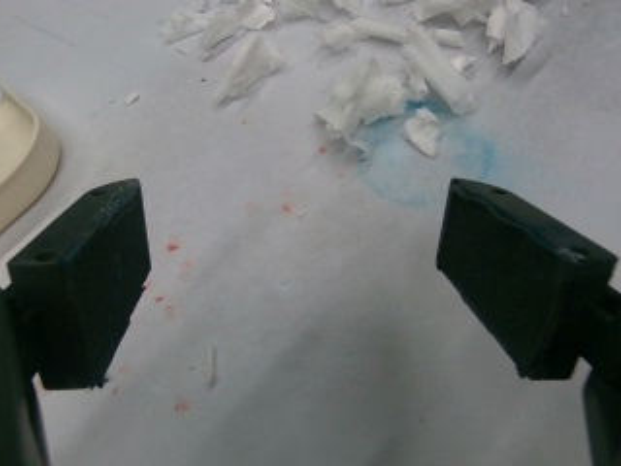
Which is the closer of the two, the faint blue stain at 427,164 or the spot at pixel 200,402?
Answer: The spot at pixel 200,402.
camera to the spot at pixel 476,70 distance pls
Answer: 171 millimeters.
camera to the spot at pixel 35,103 distance pls
Answer: 231 millimeters.
What's the camera depth reading for the spot at pixel 571,43?
Answer: 169 millimeters.
what is distance of the spot at pixel 183,428 to the camera
Answer: 120 millimeters.
How far do you reckon the spot at pixel 571,43 is from the faint blue stain at 427,164?
Answer: 77 millimeters.
I'd like the distance from the camera to the spot at pixel 396,195.
Answer: 149 millimeters.
Measure how far the spot at pixel 183,428 and the spot at pixel 396,195 are from each other.
Answer: 101 millimeters.
